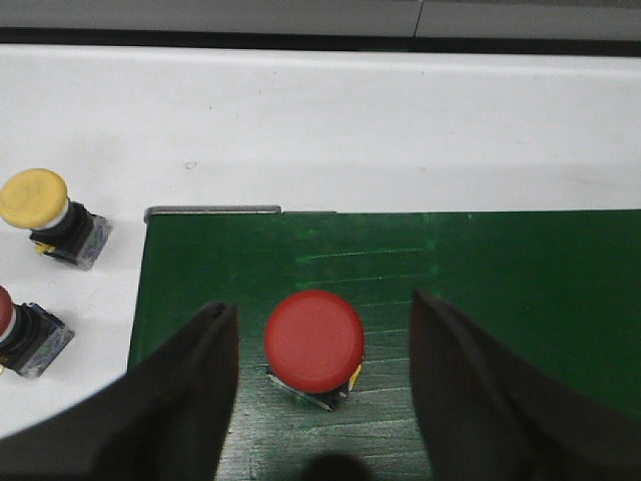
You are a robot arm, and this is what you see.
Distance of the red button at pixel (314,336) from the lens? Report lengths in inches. 7.3 inches
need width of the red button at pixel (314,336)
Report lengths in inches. 1.5 inches
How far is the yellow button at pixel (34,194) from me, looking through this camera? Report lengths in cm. 28.3 centimeters
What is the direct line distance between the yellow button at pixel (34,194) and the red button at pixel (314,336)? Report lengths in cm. 19.7 centimeters
